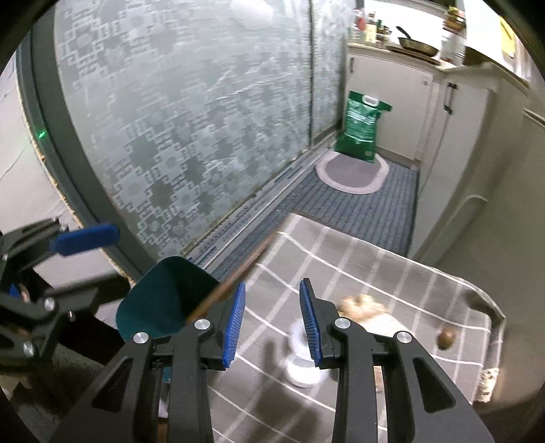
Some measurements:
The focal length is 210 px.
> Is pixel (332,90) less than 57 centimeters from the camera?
no
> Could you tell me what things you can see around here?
There's a table with a checked cloth and a few small items on it, a green bag, a dark green container, a frosted partition, pale cabinets, a pan and some bottles, and black robot parts.
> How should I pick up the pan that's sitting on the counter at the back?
By its handle
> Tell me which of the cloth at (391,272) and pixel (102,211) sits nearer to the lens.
the cloth at (391,272)
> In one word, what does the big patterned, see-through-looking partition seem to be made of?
Glass
